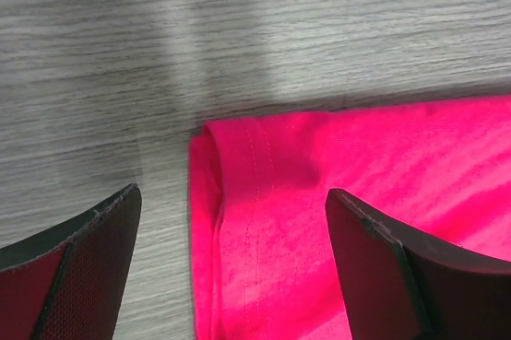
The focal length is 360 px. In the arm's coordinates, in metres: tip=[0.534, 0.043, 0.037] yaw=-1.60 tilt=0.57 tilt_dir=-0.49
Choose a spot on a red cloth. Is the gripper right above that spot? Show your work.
Red cloth: pixel (449, 168)
Spot straight below the gripper: (236, 191)
Offset right in the picture ≈ 0.112 m
Offset up in the picture ≈ -0.005 m (measured parallel to the ground, though from here the point appears above the landing spot)
Picture right, in the arm's axes = (cos(yaw), sin(yaw)) = (cos(-1.60), sin(-1.60)) = (-0.029, -1.000)
Picture up, in the arm's axes = (-sin(yaw), cos(yaw)) = (1.000, -0.029)
Move = offset right × picture right + offset up × picture up = 0.112 × (-0.029, -1.000) + (-0.005) × (1.000, -0.029) = (-0.008, -0.112) m
Goal = tip + move = (0.534, 0.043) + (-0.008, -0.112) = (0.526, -0.069) m
Length of the move = √((-0.008)² + (-0.112)²) = 0.112 m
Lined up (within 0.02 m)? 0.112 ≥ 0.02, so no
